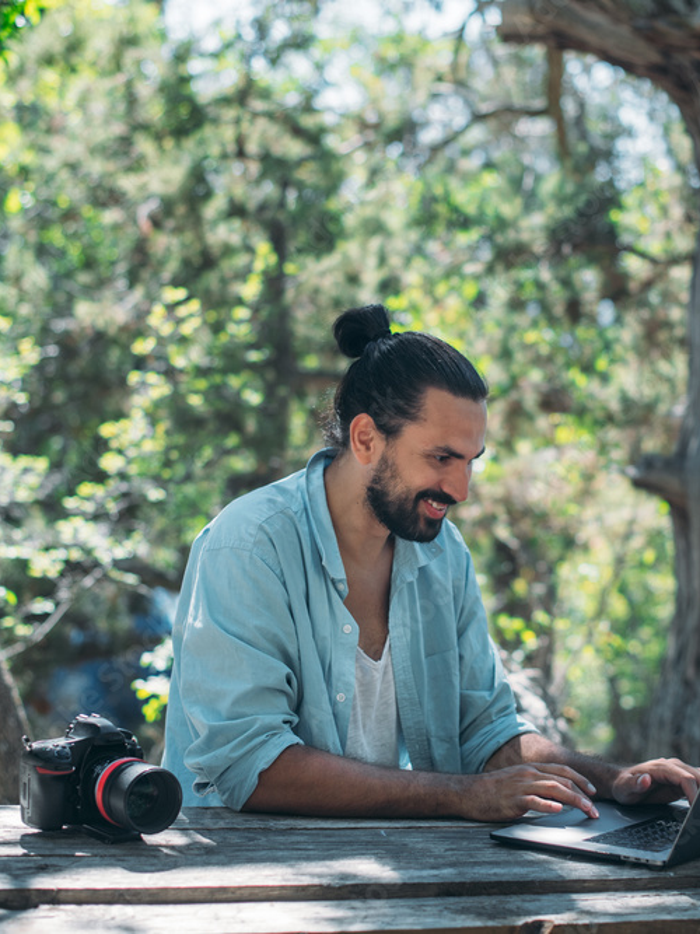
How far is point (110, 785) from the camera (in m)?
1.66
